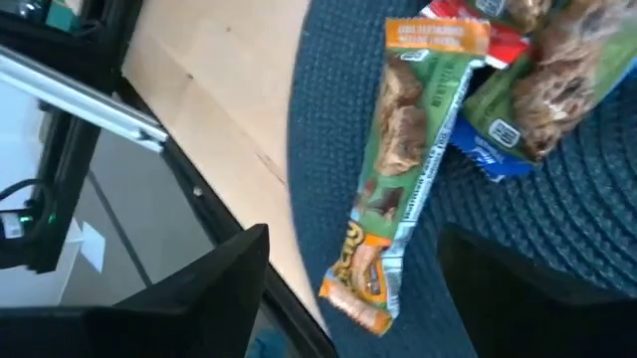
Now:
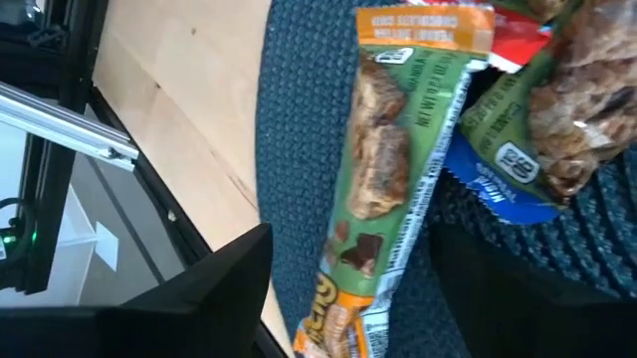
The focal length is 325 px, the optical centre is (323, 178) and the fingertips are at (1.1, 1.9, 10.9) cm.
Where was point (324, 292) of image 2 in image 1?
[354, 236]
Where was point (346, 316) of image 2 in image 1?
[371, 254]
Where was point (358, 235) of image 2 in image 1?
[383, 188]
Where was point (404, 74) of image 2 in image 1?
[422, 68]
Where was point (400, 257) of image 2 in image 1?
[414, 210]
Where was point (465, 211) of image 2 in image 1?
[465, 178]
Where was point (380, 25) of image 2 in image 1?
[404, 32]
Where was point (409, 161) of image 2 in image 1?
[425, 132]
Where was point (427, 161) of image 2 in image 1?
[438, 134]
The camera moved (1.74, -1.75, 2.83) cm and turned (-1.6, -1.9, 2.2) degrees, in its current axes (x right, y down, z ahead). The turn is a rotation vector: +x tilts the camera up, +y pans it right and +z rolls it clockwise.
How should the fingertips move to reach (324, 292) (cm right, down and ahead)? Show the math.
Same point in image 1: (354, 236)
Lens distortion: small
With the camera's turn undone = (354, 236) rotated by (1.6, 1.9, -2.2) degrees = (367, 225)
Disparity in y = 225 - 292 = -67 px
Pixels from centre = 225 - 178 = 47 px
Depth = (focal length * move down - pixels from centre * move ahead) / disparity = (325 * (-1.75) - 47 * 2.83) / (-67) = (-568.75 - 133.01) / (-67) = -701.76 / (-67) = 10.5 cm
Right of the camera = (x - centre x) * depth / focal length = (324 - 323) * 10.5 / 325 = 0.0 cm
Down from the camera = (y - centre y) * depth / focal length = (292 - 178) * 10.5 / 325 = 3.7 cm
From the fingertips = (right, down, depth) - fingertips = (0.0, 3.7, 10.5) - (1.1, 1.9, 10.9) = (-1.1, 1.8, -0.4) cm
If I closed now, would that point be between the fingertips? maybe
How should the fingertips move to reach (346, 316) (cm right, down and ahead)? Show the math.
Same point in image 1: (371, 254)
Lens distortion: small
With the camera's turn undone = (371, 254) rotated by (1.6, 1.9, -2.2) degrees = (384, 243)
Disparity in y = 243 - 316 = -73 px
Pixels from centre = 243 - 178 = 65 px
Depth = (focal length * move down - pixels from centre * move ahead) / disparity = (325 * (-1.75) - 65 * 2.83) / (-73) = (-568.75 - 183.95) / (-73) = -752.7 / (-73) = 10.3 cm
Right of the camera = (x - centre x) * depth / focal length = (346 - 323) * 10.3 / 325 = 0.7 cm
Down from the camera = (y - centre y) * depth / focal length = (316 - 178) * 10.3 / 325 = 4.4 cm
From the fingertips = (right, down, depth) - fingertips = (0.7, 4.4, 10.3) - (1.1, 1.9, 10.9) = (-0.4, 2.5, -0.6) cm
If I closed now, would that point be between the fingertips? no
